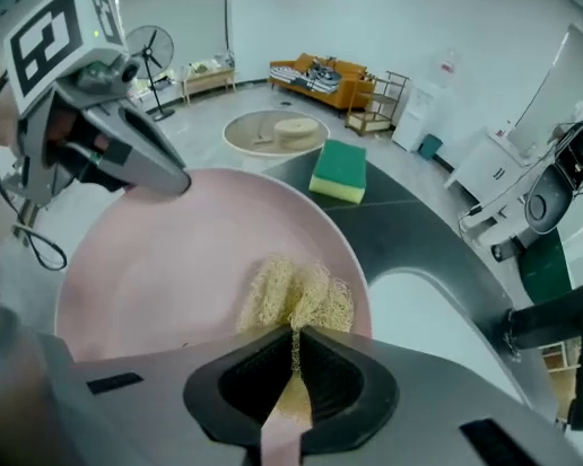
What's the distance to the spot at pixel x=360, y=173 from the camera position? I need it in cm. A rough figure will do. 18 cm.
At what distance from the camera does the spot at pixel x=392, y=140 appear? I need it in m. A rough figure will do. 1.78 m.
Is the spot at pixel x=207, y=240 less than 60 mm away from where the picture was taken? No.
